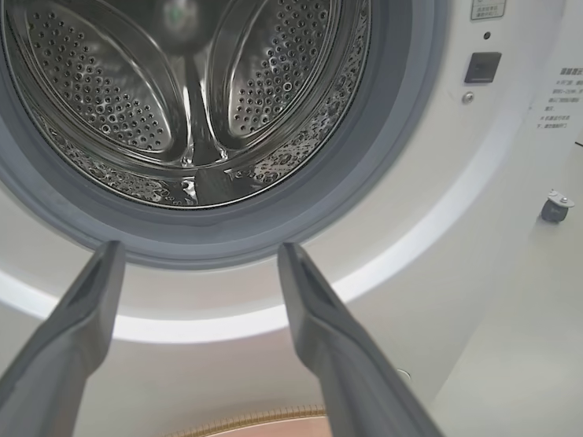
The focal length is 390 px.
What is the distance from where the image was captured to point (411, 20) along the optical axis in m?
0.253

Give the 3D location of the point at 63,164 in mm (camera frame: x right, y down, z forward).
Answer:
(-179, -41, 277)

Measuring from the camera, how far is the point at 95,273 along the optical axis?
8.2cm

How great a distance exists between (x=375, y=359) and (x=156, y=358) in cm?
33.8

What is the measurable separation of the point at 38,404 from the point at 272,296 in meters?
0.323

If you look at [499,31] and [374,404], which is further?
[499,31]

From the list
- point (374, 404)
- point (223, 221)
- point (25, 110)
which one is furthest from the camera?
point (223, 221)

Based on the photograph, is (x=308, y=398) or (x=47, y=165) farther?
(x=308, y=398)

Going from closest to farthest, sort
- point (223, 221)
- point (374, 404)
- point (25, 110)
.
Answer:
point (374, 404), point (25, 110), point (223, 221)

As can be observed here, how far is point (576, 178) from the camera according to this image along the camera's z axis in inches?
48.26

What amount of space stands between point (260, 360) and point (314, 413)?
73 millimetres

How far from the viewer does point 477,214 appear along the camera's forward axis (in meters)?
0.351

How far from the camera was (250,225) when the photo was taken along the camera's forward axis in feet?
1.088

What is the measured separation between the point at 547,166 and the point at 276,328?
0.845 feet

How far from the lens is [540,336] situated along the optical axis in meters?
0.731

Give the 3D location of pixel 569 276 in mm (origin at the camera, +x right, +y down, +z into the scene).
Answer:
(529, 110, 870)

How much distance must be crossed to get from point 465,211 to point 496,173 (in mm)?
37

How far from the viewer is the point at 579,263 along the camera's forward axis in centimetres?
90.8

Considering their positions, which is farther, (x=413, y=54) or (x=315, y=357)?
(x=413, y=54)

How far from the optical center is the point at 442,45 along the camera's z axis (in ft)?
0.886

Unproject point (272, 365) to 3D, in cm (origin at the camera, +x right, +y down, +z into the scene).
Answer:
(-2.1, 14.9, 40.9)

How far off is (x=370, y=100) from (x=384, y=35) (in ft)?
0.153

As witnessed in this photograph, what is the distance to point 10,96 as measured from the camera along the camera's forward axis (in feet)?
0.733
